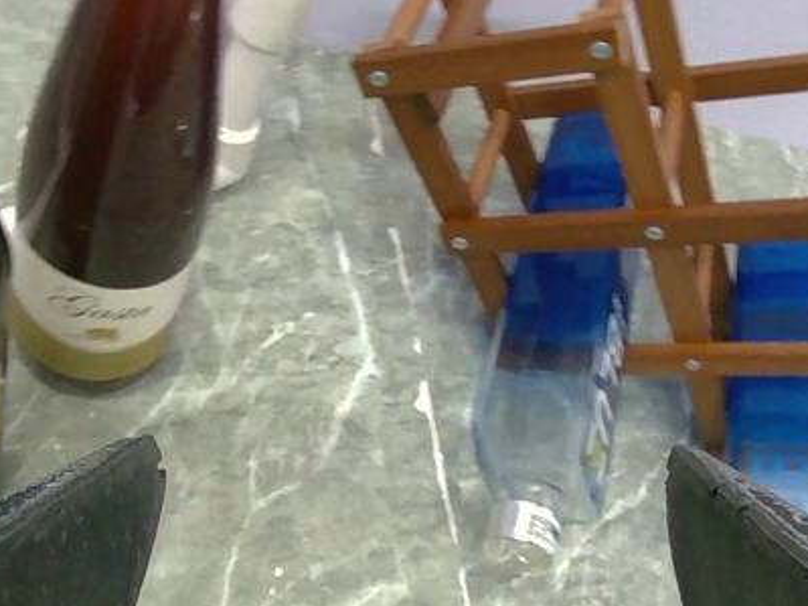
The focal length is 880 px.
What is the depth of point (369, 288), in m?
0.542
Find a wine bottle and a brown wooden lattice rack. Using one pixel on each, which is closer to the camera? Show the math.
Wine bottle: at (118, 157), depth ≈ 30.6 cm
Brown wooden lattice rack: at (559, 69), depth ≈ 37.7 cm
Compare the depths: 30.6 < 37.7
Closer: wine bottle
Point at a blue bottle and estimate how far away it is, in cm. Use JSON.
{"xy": [559, 339], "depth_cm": 45.7}
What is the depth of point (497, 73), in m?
0.386
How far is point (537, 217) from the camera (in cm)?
45.5
